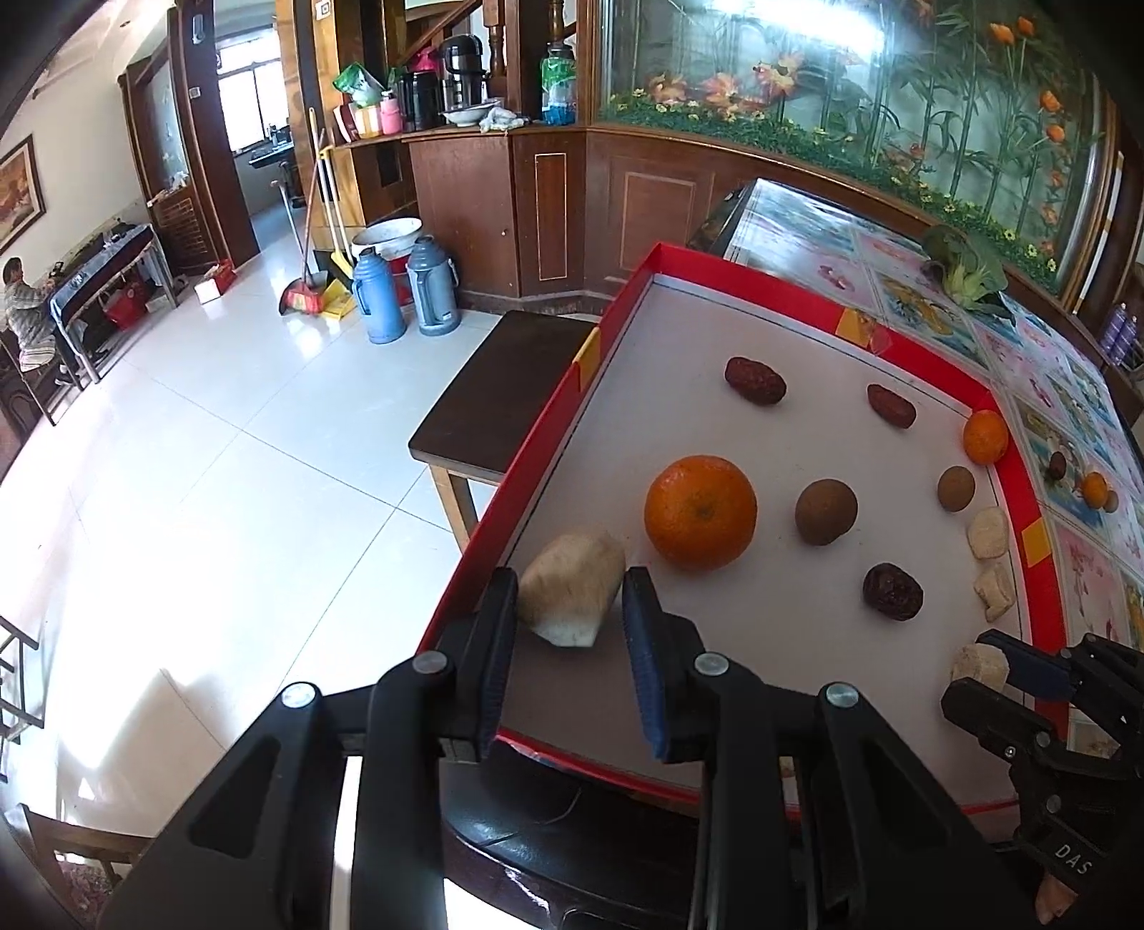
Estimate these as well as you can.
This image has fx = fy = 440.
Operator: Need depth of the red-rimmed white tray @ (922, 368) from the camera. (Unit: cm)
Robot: The red-rimmed white tray @ (922, 368) has a depth from the camera of 21.7 cm.
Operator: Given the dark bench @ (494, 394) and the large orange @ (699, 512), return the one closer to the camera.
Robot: Looking at the dark bench @ (494, 394) and the large orange @ (699, 512), what sits nearer the lens is the large orange.
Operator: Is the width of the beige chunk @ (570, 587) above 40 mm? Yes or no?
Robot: No
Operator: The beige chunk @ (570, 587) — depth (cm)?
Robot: Measured from the camera, the beige chunk @ (570, 587) is 10.5 cm away.
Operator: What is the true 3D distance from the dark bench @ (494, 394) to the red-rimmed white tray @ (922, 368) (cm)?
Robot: The 3D distance between the dark bench @ (494, 394) and the red-rimmed white tray @ (922, 368) comes to 52.3 cm.
